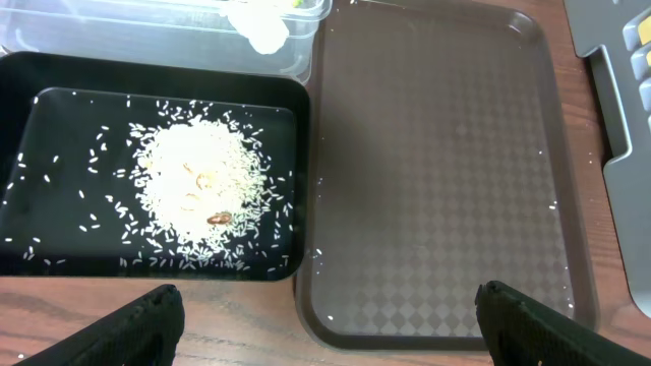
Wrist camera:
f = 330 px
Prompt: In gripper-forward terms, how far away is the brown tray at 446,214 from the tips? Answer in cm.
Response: 22.3

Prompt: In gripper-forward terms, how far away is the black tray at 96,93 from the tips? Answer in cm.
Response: 25.6

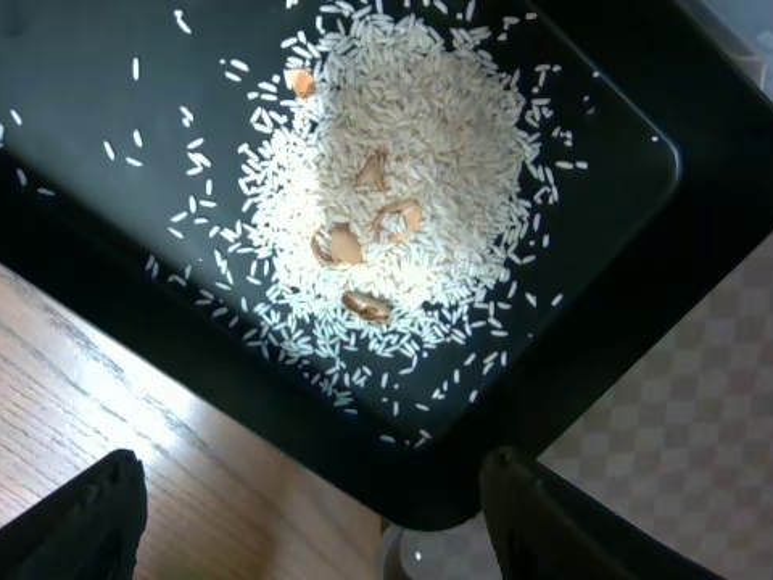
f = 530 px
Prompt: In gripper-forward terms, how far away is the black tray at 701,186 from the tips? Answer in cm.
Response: 12.1

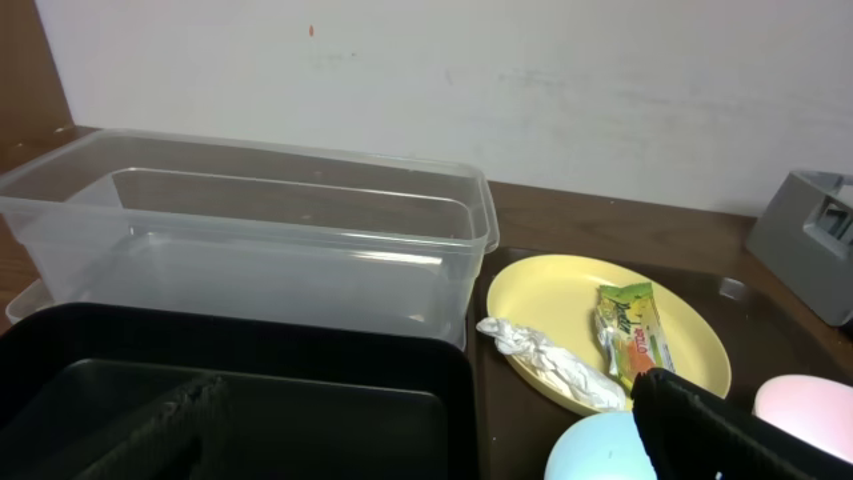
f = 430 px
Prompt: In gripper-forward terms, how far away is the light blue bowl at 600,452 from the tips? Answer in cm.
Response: 8.8

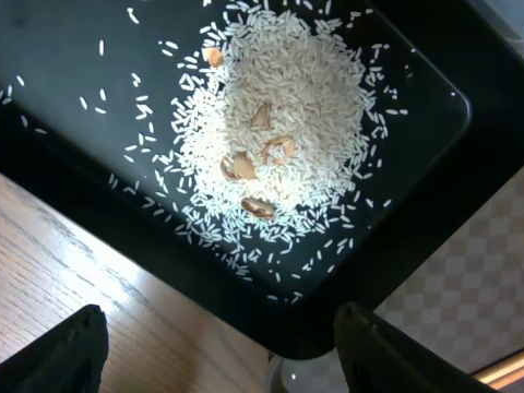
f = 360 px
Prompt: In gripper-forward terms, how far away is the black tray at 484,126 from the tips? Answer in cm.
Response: 12.2

